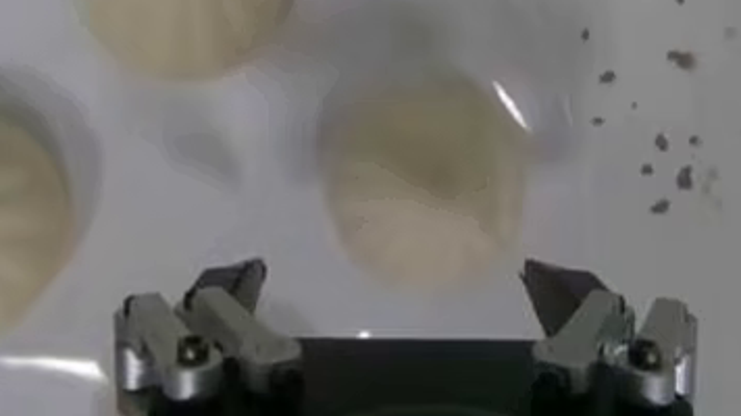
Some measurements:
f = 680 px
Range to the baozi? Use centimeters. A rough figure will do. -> 28 cm
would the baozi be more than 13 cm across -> no
